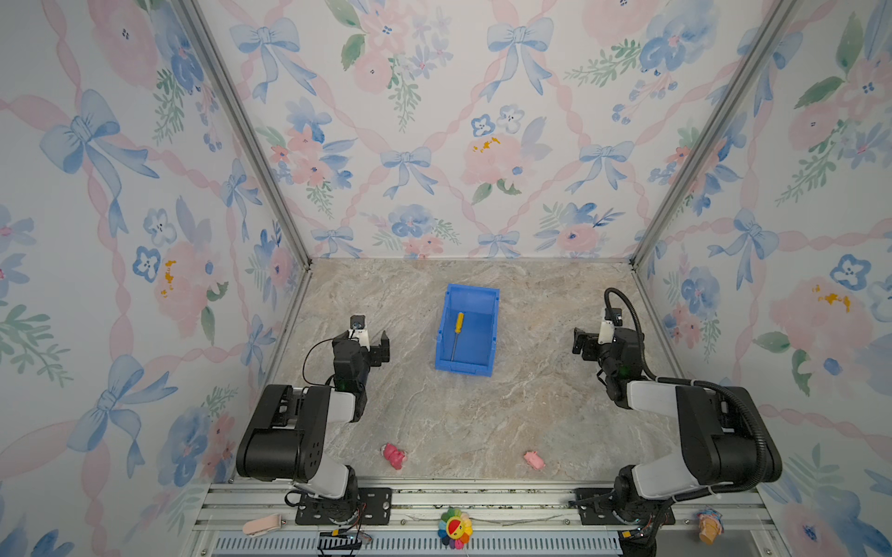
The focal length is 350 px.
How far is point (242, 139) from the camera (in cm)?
88.2
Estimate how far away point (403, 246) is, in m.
1.22
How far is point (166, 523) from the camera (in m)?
0.67
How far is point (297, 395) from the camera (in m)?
0.53
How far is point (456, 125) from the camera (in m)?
0.90
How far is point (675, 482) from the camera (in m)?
0.55
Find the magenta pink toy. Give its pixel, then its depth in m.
(396, 458), 0.791 m
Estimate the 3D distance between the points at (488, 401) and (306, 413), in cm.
53.1
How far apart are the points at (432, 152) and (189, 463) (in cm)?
92.2
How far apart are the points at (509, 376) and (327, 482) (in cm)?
52.8
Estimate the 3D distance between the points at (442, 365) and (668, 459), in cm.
52.9
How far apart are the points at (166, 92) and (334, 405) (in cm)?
66.5
